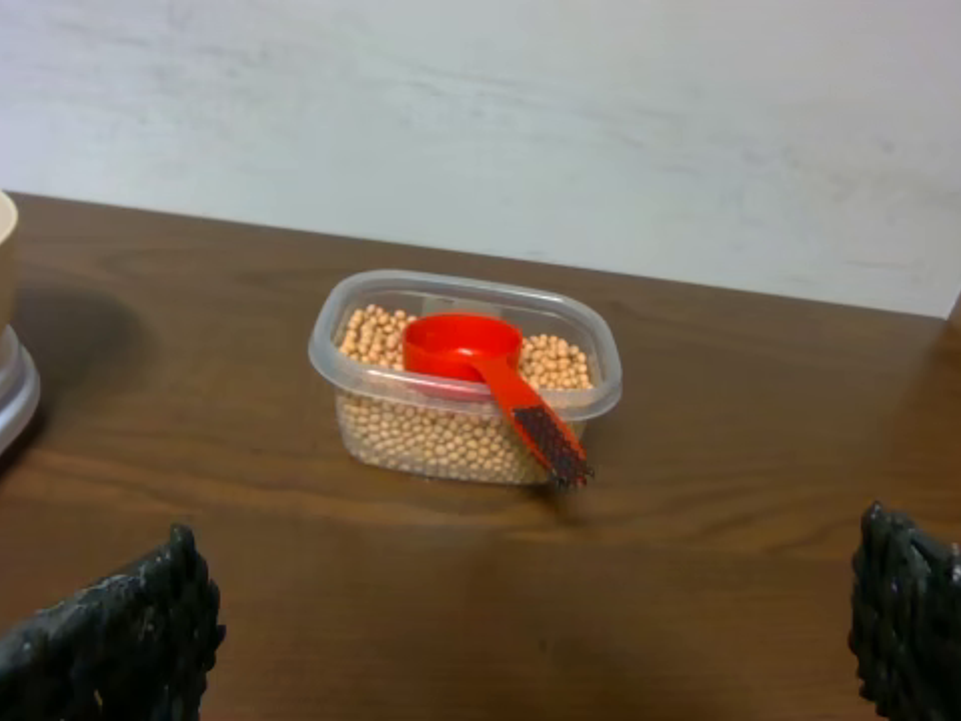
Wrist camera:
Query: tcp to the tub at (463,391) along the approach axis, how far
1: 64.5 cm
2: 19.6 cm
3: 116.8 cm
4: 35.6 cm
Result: 2
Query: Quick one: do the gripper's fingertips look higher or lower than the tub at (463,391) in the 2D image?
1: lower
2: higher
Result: 1
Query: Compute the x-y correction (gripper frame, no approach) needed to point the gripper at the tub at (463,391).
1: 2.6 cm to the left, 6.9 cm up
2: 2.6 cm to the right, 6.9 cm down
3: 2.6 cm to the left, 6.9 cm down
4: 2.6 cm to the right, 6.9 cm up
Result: 3
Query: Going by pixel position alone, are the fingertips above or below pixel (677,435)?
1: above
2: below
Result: 2
